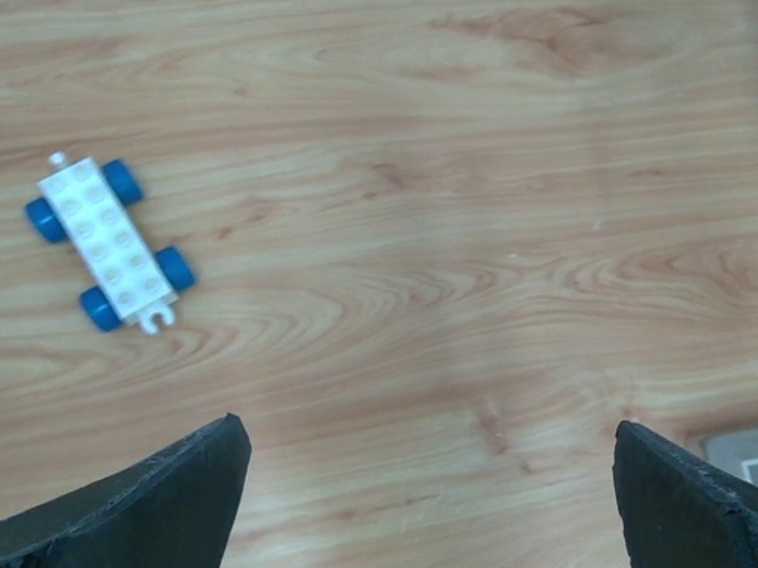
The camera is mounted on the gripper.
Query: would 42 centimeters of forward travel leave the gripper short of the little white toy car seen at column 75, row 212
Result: nope
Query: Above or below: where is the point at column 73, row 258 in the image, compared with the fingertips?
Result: above
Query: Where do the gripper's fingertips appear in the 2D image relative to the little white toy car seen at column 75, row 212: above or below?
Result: below
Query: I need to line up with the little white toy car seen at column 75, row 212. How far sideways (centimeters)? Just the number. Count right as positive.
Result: -20.5
